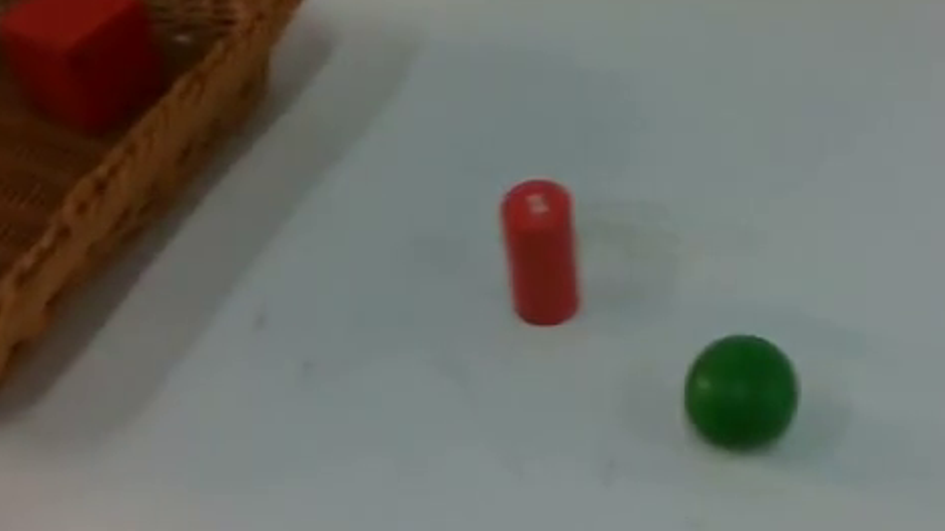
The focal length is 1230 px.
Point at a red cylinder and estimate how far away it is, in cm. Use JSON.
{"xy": [538, 206], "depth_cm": 48.8}
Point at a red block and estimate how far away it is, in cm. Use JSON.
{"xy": [79, 49], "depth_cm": 57.5}
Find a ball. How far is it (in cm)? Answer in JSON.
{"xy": [744, 386], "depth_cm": 46.1}
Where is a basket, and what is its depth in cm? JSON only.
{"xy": [35, 200], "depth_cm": 58.3}
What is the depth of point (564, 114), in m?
0.62
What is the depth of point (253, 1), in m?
0.64
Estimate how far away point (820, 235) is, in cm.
55.6
